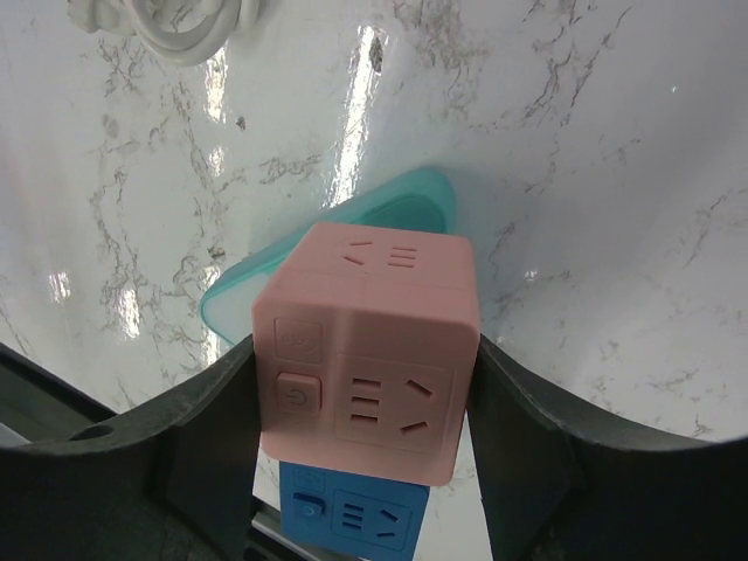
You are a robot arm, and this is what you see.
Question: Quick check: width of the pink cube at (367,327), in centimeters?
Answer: 5.7

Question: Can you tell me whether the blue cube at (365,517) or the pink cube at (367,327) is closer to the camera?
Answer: pink cube

